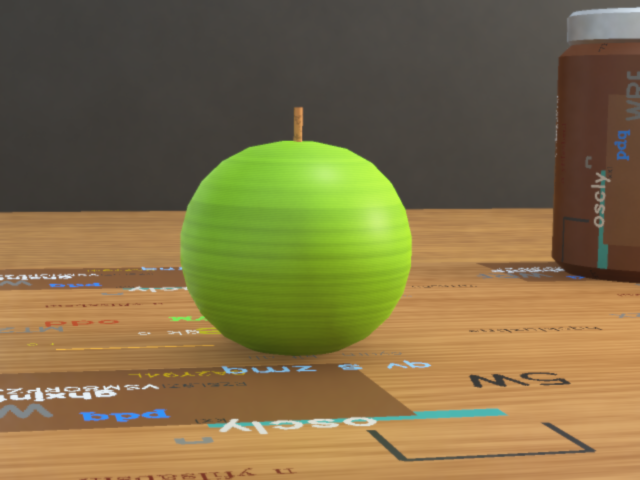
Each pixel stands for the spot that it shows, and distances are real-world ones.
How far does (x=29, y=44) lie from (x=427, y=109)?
0.29 metres

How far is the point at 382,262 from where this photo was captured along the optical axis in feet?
1.23

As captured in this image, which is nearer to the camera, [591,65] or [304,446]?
[304,446]

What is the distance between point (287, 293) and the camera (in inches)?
14.40

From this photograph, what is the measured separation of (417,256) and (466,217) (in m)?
0.25

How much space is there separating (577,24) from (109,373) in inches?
12.15

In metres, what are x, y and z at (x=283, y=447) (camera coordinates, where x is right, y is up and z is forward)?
(-0.008, -0.046, 0.291)

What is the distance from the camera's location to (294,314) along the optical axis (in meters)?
0.37

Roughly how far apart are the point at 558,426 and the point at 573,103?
0.962 feet

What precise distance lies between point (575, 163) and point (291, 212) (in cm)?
25.1

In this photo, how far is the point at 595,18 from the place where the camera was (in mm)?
573

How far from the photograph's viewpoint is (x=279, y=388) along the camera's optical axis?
35.1cm

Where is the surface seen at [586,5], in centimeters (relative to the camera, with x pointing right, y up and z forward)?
(20.4, 17.9, 100.8)

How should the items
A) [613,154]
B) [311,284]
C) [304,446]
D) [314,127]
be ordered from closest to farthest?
[304,446] < [311,284] < [613,154] < [314,127]

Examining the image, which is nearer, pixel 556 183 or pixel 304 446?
pixel 304 446

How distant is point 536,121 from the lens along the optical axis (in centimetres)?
100.6

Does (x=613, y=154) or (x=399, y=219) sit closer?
(x=399, y=219)

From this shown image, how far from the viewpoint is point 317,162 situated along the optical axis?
0.38m

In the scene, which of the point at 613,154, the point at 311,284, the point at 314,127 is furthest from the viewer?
the point at 314,127

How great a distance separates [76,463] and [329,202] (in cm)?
12.1

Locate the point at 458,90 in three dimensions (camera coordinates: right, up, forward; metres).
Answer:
(0.104, 0.112, 0.985)

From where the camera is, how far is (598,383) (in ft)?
1.20

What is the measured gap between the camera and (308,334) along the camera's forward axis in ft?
1.23
